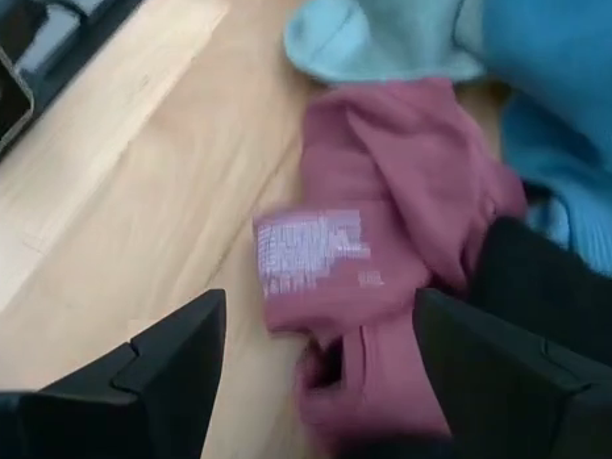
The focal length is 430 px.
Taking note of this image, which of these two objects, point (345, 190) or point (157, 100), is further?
point (157, 100)

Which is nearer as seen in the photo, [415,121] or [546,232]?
[415,121]

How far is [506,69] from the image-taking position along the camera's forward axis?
21.3cm

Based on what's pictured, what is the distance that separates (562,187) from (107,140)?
0.215 metres

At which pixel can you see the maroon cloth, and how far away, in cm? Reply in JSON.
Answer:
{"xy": [382, 243], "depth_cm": 16.5}

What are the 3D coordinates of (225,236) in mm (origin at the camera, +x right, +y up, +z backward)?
(-36, -3, -190)

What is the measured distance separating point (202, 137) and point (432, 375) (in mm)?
156

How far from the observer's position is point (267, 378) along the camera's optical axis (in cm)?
17.1

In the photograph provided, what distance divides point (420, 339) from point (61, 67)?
8.38 inches

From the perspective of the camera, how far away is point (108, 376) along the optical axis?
0.060m

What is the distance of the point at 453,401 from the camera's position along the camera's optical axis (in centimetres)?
8.9

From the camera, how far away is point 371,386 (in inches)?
4.94

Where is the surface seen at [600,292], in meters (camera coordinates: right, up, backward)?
(0.111, -0.024, -0.168)

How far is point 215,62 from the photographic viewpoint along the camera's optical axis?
225 mm

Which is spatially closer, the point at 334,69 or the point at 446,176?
the point at 446,176

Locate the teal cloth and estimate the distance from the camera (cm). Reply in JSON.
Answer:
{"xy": [591, 138], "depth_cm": 19.7}

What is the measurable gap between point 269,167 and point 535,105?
138 millimetres

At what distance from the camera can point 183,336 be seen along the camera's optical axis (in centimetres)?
7.5

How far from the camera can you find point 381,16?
228 mm
